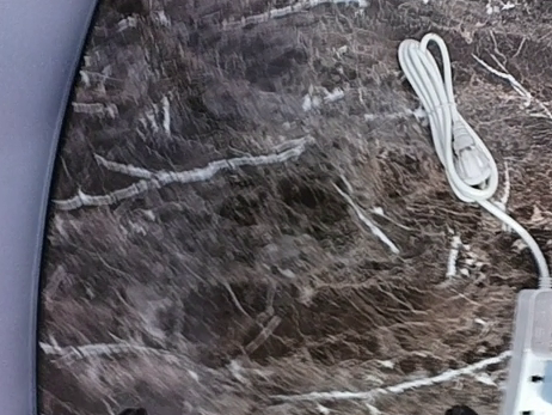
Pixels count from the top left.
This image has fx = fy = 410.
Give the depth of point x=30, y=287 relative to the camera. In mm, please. 431
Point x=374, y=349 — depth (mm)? 343
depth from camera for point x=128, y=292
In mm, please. 387
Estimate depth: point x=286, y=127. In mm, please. 397
